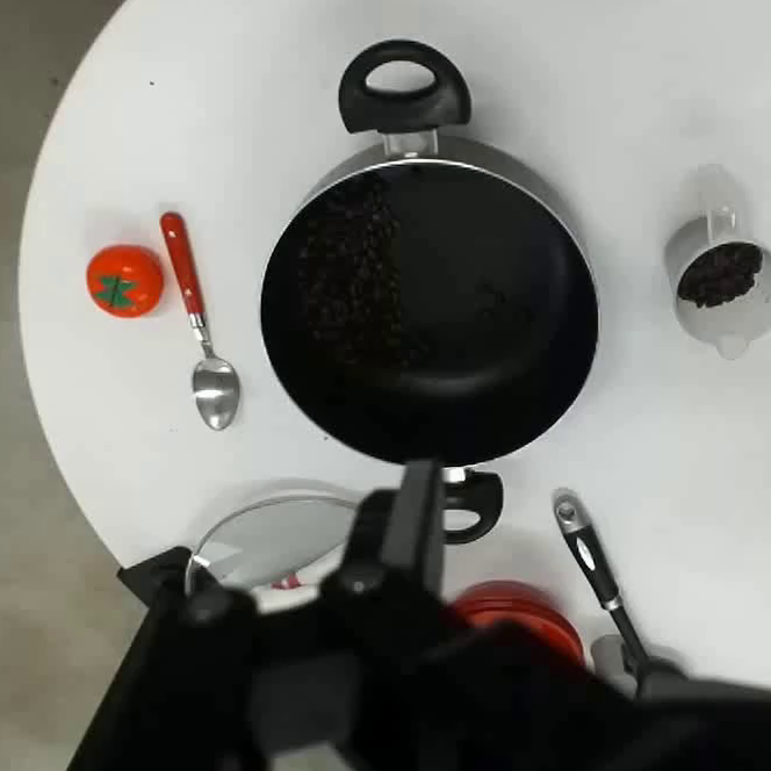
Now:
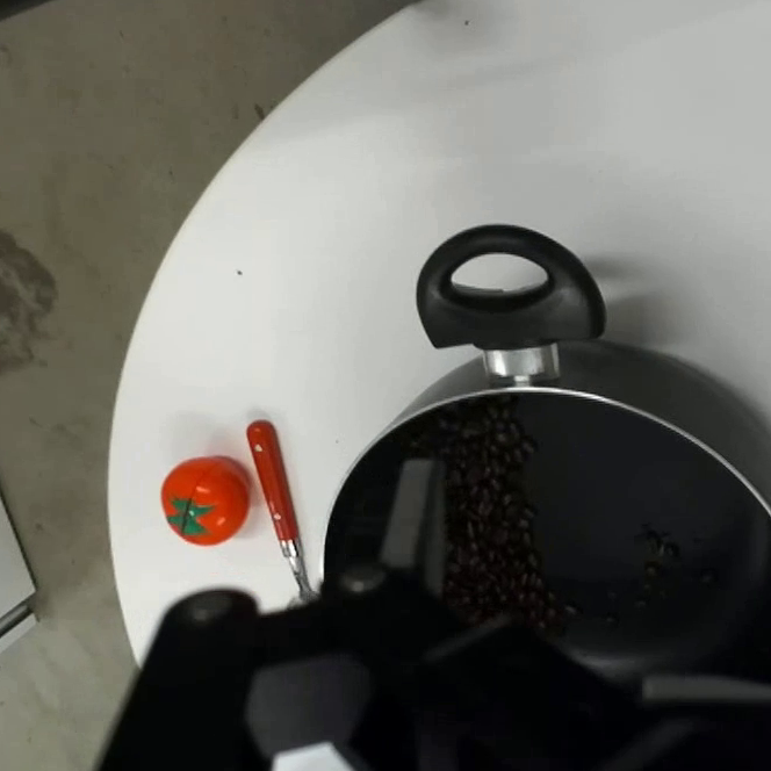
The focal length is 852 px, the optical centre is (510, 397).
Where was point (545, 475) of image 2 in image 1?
[408, 245]
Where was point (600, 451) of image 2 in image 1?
[450, 224]
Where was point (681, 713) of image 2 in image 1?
on the gripper
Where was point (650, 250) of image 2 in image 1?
[486, 71]
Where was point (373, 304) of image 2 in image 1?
[270, 111]
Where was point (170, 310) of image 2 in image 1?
[84, 116]
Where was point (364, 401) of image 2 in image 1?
[262, 192]
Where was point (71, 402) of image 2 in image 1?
out of view
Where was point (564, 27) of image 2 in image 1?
out of view
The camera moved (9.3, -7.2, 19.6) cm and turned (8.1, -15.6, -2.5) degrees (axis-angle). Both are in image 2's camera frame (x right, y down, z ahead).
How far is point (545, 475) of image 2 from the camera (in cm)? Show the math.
Match in image 1: (408, 245)
Lens distortion: small
Without the rotation = (408, 245) rotated by (-8.1, 15.6, 2.5) degrees = (646, 368)
Shift in y = 368 − 475 = -107 px
Pixels from centre = 368 − 397 = -29 px
Depth = (focal length × move down − pixels from centre × move ahead) / shift = (852 × (-7.2) − (-29) × 19.6) / (-107) = (-6134.4 − (-568.4)) / (-107) = -5566 / (-107) = 52.0 cm
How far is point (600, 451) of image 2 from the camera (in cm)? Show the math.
Match in image 1: (450, 224)
Lens distortion: small
Without the rotation = (450, 224) rotated by (-8.1, 15.6, 2.5) degrees = (689, 348)
Shift in y = 348 − 451 = -103 px
Pixels from centre = 348 − 397 = -49 px
Depth = (focal length × move down − pixels from centre × move ahead) / shift = (852 × (-7.2) − (-49) × 19.6) / (-103) = (-6134.4 − (-960.4)) / (-103) = -5174 / (-103) = 50.2 cm
